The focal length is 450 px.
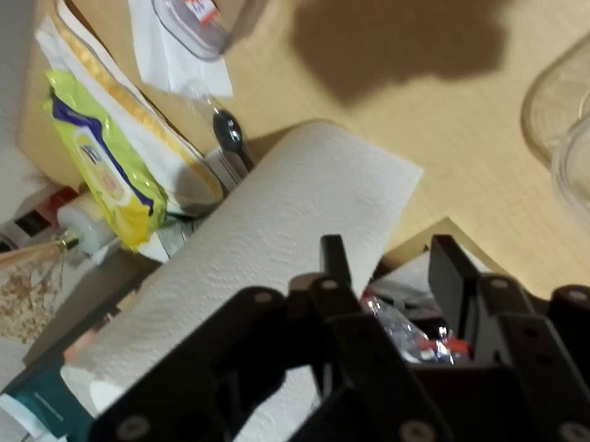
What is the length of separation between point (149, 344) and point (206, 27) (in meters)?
0.305

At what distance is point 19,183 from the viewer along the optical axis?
2.441 feet

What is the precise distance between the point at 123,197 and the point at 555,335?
0.569 meters

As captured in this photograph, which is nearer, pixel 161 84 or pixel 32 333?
pixel 161 84

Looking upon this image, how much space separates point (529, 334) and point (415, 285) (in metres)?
0.354

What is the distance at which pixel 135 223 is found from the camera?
23.60 inches

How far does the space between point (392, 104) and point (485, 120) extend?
0.078 meters

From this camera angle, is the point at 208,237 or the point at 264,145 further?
the point at 264,145

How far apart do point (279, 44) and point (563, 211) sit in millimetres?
282

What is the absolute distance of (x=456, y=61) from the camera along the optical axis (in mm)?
341

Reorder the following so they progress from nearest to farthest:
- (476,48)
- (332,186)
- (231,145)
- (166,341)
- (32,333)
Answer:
(166,341) → (476,48) → (332,186) → (231,145) → (32,333)

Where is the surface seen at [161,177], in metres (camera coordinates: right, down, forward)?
(-0.162, -0.053, 0.553)

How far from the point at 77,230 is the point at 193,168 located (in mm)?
214

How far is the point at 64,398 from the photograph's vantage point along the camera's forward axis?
48.4 centimetres

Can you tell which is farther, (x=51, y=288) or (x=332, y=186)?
(x=51, y=288)

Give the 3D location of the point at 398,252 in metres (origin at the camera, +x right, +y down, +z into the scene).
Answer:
(0.110, 0.034, 0.474)

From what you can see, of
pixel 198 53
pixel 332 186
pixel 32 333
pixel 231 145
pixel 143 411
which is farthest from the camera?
pixel 32 333

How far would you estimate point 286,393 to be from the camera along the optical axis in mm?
289

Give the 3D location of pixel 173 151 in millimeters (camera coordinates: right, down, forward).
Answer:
(-143, -81, 535)

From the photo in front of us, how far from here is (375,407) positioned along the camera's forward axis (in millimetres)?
73

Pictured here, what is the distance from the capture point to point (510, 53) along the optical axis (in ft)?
1.047

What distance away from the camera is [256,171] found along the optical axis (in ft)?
1.326

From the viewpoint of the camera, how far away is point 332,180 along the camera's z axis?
15.56 inches
